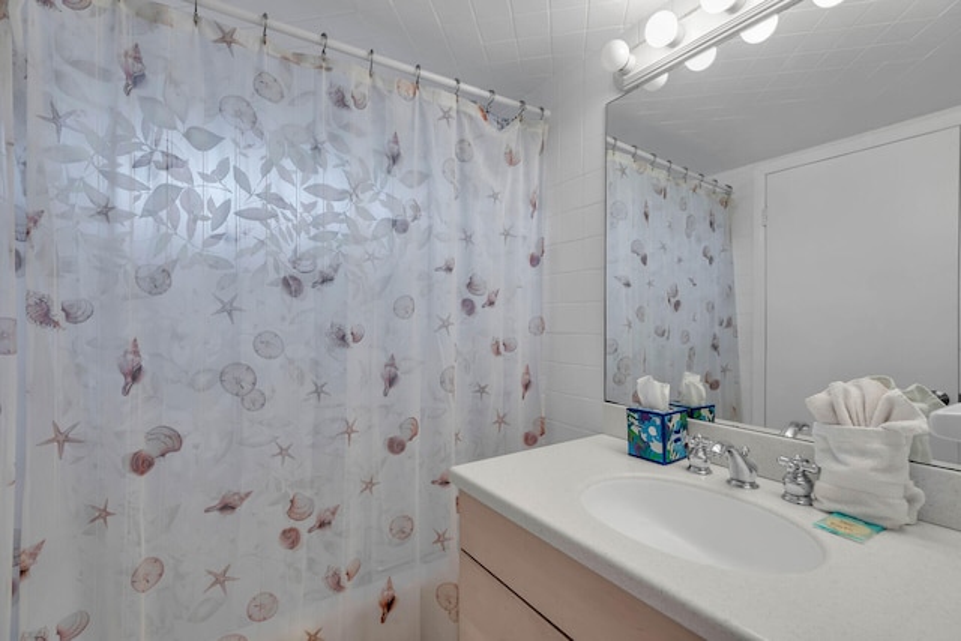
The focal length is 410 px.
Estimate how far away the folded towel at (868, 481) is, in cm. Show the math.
Edge pixels: (812, 496), (924, 496)
Physical span ≈ 20.6 cm
Span in pixels = 924 - 812 = 112 px
Distance = focal length * physical span / span in pixels = 410 * 20.6 / 112 = 75.4 cm
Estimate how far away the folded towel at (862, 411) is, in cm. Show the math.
Edge pixels: (805, 400), (931, 451)
Physical span ≈ 26.8 cm
Span in pixels = sqrt((931 - 805)^2 + (451 - 400)^2) = 136 px
Distance = focal length * physical span / span in pixels = 410 * 26.8 / 136 = 80.8 cm
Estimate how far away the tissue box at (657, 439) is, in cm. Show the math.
Edge pixels: (626, 435), (688, 435)
Physical span ≈ 16.8 cm
Span in pixels = 688 - 626 = 62 px
Distance = focal length * physical span / span in pixels = 410 * 16.8 / 62 = 111.1 cm
